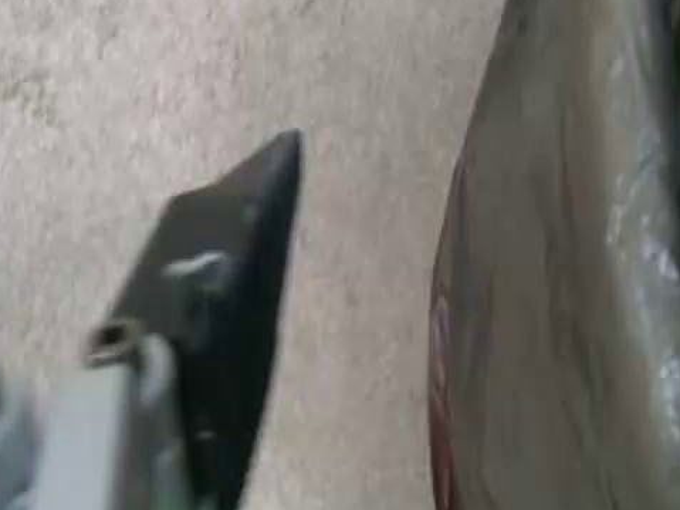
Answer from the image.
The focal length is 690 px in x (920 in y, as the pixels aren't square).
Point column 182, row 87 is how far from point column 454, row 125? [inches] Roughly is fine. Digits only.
5

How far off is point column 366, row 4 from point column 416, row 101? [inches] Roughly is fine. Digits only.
2

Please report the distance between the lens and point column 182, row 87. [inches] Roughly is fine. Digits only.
13

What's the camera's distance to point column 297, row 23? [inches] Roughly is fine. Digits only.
13

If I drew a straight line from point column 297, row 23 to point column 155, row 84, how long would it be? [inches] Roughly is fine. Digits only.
3

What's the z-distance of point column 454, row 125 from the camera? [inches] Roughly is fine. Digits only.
13

